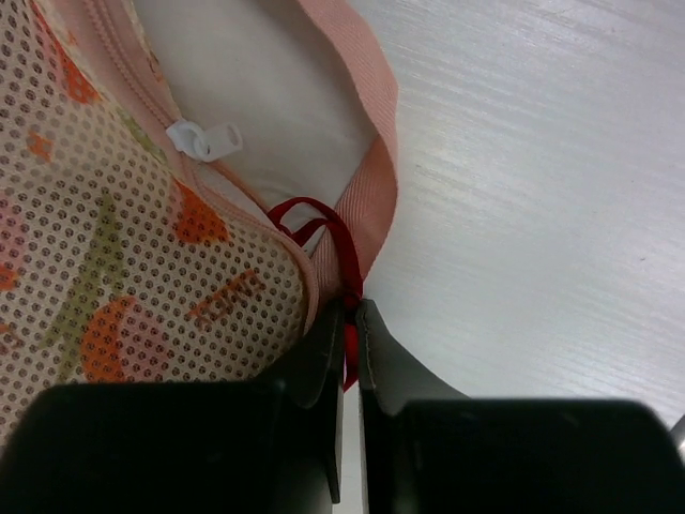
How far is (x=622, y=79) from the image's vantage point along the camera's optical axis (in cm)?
12.0

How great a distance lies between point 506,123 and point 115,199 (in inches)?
4.66

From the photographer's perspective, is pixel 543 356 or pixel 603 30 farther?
pixel 543 356

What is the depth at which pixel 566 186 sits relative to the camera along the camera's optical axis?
0.133 m

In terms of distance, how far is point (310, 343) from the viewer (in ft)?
0.337

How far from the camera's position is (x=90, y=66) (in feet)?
0.345

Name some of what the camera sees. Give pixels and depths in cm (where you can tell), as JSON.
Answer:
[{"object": "bright red fabric bra", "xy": [346, 248], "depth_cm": 13.6}, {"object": "cream-pink printed mesh laundry bag", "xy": [128, 268]}]

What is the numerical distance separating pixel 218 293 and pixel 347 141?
0.061m

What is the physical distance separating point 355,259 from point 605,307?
0.092 metres

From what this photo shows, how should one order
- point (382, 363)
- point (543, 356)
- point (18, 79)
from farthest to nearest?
point (543, 356)
point (18, 79)
point (382, 363)

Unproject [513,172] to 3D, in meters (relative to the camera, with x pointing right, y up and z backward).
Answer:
(0.052, 0.027, -0.131)

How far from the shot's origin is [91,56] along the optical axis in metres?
0.104

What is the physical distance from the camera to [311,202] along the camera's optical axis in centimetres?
13.4

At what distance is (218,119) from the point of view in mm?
126

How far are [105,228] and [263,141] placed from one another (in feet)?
0.175

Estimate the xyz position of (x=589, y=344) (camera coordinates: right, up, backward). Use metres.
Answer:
(0.090, -0.032, -0.155)

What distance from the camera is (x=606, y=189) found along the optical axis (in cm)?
13.3

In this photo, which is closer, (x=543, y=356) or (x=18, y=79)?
(x=18, y=79)
